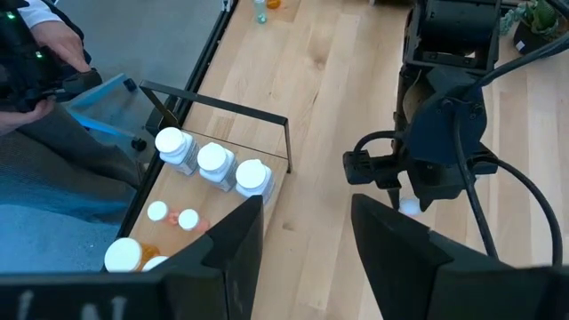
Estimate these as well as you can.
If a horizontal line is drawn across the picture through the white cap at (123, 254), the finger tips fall above it.
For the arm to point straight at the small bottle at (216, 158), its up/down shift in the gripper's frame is 0.08 meters down.
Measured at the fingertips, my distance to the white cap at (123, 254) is 0.35 meters.
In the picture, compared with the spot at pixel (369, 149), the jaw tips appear lower.
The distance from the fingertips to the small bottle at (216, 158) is 0.30 meters.
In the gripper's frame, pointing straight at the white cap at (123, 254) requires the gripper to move down.
